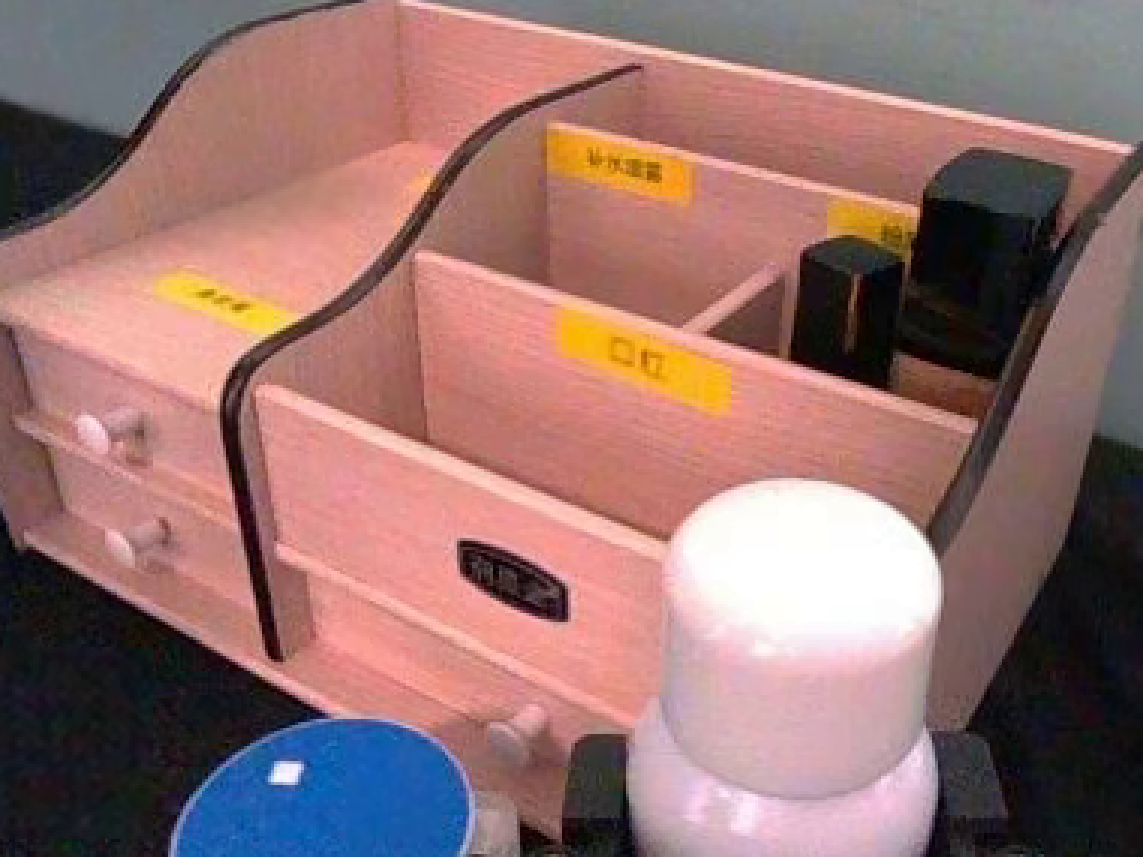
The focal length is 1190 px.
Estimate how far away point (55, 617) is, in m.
0.341
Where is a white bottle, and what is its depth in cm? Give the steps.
Pixel: (780, 780)
Opposite edges: (630, 757), (934, 762)
Size in pixels = √((934 − 630)² + (762 − 757)²) = 304 px
True size ≈ 3.8 cm
Distance = focal length × true size ÷ size in pixels = 1190 × 3.8 ÷ 304 = 14.9 cm
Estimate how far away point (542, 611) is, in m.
0.258
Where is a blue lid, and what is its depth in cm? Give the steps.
Pixel: (326, 828)
Opposite edges: (175, 834), (467, 834)
Size in pixels = 467 − 175 = 292 px
True size ≈ 5.3 cm
Distance = focal length × true size ÷ size in pixels = 1190 × 5.3 ÷ 292 = 21.6 cm
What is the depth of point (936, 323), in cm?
26.8
